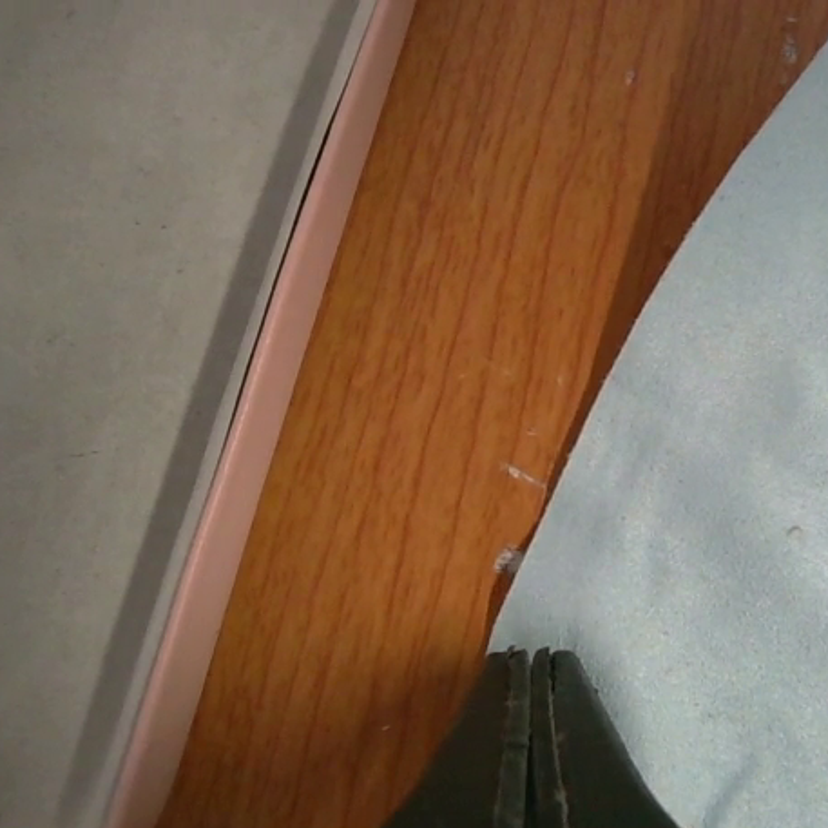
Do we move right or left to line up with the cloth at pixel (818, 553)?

right

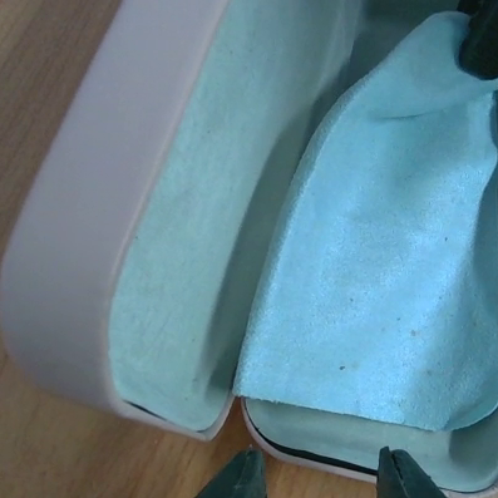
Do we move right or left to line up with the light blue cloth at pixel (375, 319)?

right

